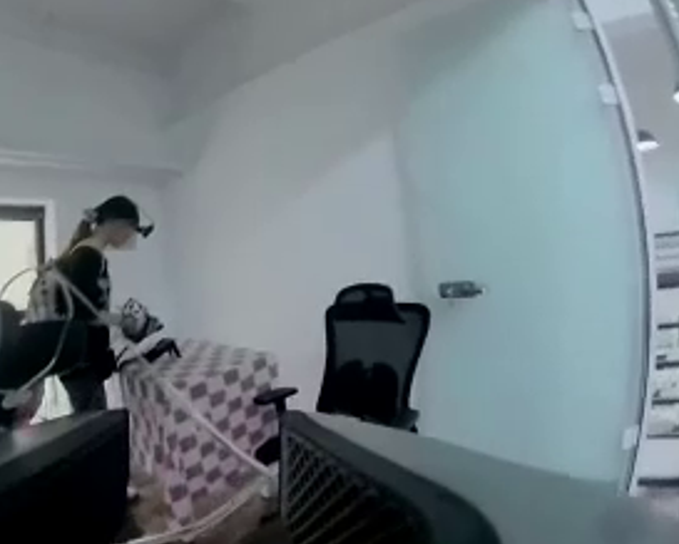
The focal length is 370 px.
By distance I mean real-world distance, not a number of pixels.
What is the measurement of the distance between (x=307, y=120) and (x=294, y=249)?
0.88 m

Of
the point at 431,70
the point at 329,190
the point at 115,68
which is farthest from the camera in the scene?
the point at 115,68

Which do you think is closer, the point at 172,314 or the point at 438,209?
the point at 438,209

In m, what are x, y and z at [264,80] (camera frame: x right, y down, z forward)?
(-0.502, -1.459, 2.611)

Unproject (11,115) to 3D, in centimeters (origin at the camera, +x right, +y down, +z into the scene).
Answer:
(-247.5, -122.9, 199.5)

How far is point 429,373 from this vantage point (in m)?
2.07

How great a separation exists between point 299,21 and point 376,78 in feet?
2.85

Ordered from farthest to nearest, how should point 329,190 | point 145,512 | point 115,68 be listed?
point 115,68 > point 329,190 > point 145,512

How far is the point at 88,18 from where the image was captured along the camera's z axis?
7.765ft

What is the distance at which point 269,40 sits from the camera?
2.57m

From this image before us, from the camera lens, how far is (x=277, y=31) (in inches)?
99.90

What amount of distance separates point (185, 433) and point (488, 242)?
1.69 m

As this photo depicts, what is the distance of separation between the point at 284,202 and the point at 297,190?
0.423ft

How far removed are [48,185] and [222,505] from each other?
2855 millimetres

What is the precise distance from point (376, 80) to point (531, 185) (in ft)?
3.46

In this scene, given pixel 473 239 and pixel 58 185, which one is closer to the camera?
pixel 473 239

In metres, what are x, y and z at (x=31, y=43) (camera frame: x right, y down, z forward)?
(-2.504, -1.995, 2.103)

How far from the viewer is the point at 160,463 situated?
1.50 metres

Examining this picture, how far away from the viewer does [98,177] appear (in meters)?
2.87

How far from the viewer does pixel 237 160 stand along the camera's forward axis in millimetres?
2759

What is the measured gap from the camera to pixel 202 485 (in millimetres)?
1589

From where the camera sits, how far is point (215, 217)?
9.481 ft

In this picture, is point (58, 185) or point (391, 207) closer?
point (391, 207)
